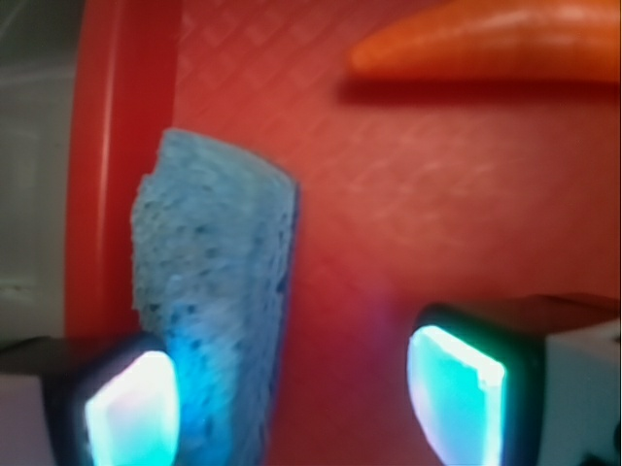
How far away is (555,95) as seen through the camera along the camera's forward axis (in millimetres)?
75

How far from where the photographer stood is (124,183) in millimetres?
74

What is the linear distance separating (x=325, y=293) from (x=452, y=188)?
0.136 ft

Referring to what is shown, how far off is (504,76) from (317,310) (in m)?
0.07

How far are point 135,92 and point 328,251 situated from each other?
2.45 inches

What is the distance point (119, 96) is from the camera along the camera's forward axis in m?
0.07

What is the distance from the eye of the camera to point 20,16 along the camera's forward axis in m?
0.09

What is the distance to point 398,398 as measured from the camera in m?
0.08

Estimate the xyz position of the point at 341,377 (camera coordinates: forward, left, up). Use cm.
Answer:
(8.3, -1.2, -3.6)

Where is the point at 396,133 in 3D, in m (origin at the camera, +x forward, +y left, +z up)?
(0.080, -0.025, 0.026)

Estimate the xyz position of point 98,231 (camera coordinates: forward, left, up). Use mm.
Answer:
(71, 45, 1)

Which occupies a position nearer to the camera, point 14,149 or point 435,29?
point 435,29

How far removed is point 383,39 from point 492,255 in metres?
0.06

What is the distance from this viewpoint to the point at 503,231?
78 millimetres

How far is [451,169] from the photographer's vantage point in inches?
3.11

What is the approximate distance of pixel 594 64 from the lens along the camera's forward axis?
0.07m

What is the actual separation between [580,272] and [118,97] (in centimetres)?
12.2

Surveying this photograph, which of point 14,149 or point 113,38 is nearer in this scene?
point 113,38

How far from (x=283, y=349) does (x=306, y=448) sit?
2.8 cm

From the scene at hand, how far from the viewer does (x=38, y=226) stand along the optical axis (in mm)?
94

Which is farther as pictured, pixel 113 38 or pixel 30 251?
pixel 30 251
